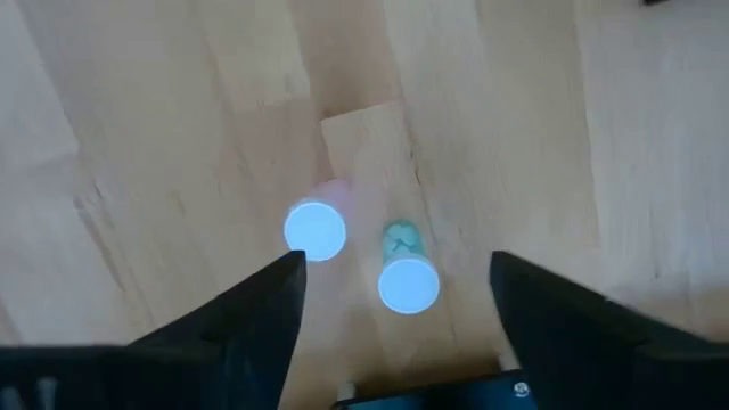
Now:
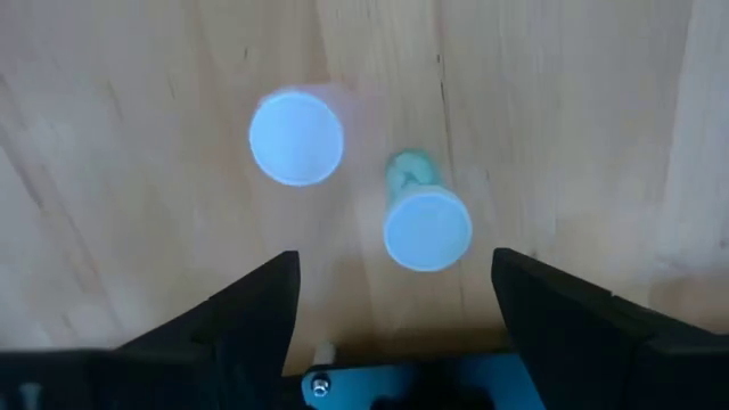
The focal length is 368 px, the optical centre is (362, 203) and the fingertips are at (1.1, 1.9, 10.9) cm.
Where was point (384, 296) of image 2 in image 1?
[390, 338]
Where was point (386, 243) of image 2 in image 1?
[381, 294]
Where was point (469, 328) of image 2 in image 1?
[464, 362]
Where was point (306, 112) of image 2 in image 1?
[320, 214]
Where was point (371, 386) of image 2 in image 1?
out of view
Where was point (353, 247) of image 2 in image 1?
[360, 299]
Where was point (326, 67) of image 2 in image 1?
[330, 167]
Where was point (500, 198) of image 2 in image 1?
[471, 250]
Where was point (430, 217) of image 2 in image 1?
[409, 274]
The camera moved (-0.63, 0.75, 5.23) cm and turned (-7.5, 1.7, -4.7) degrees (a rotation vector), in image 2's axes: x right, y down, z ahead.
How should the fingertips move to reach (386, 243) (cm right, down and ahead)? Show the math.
In image 1: (381, 294)
Lens distortion: small
With the camera's turn undone = (381, 294) rotated by (7.5, -1.7, 4.7) degrees = (364, 245)
Disparity in x = 364 - 386 = -22 px
Pixels from centre = 364 - 362 = 2 px
Depth = (focal length × move right - pixels from centre × move ahead) / disparity = (368 × (-0.63) - 2 × 5.23) / (-22) = (-231.84 - 10.46) / (-22) = -242.3 / (-22) = 11.0 cm
Right of the camera = (x - centre x) × depth / focal length = (386 - 362) × 11.0 / 368 = 0.7 cm
Down from the camera = (y - centre y) × depth / focal length = (243 - 203) × 11.0 / 368 = 1.2 cm
From the fingertips = (right, down, depth) - fingertips = (0.7, 1.2, 11.0) - (1.1, 1.9, 10.9) = (-0.4, -0.7, 0.1) cm
If I closed now, would that point be between the fingertips? yes
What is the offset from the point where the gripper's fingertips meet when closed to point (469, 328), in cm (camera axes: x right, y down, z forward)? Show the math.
In image 1: (464, 362)
Lens distortion: small
With the camera's turn undone = (464, 362) rotated by (7.5, -1.7, 4.7) degrees = (437, 314)
Disparity in x = 437 - 469 = -32 px
Pixels from centre = 437 - 362 = 75 px
Depth = (focal length × move right - pixels from centre × move ahead) / disparity = (368 × (-0.63) - 75 × 5.23) / (-32) = (-231.84 - 392.25) / (-32) = -624.09 / (-32) = 19.5 cm
Right of the camera = (x - centre x) × depth / focal length = (469 - 362) × 19.5 / 368 = 5.7 cm
Down from the camera = (y - centre y) × depth / focal length = (328 - 203) × 19.5 / 368 = 6.6 cm
From the fingertips = (right, down, depth) - fingertips = (5.7, 6.6, 19.5) - (1.1, 1.9, 10.9) = (4.6, 4.7, 8.6) cm
If I closed now, would that point be between the fingertips? no
